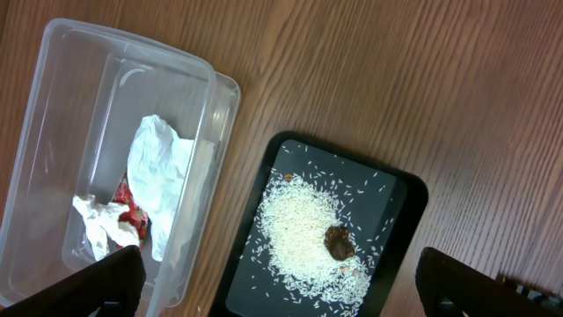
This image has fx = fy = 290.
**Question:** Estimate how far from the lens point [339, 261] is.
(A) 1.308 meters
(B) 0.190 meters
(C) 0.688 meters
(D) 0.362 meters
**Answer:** D

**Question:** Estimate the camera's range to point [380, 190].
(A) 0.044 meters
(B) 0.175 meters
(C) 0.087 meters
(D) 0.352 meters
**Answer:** D

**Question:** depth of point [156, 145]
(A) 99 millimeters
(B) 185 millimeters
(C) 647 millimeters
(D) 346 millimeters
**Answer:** D

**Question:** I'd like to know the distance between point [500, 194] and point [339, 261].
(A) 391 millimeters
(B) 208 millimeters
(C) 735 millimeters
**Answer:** B

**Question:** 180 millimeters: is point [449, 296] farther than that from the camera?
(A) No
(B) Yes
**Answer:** A

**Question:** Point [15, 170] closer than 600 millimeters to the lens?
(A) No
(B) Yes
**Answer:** B

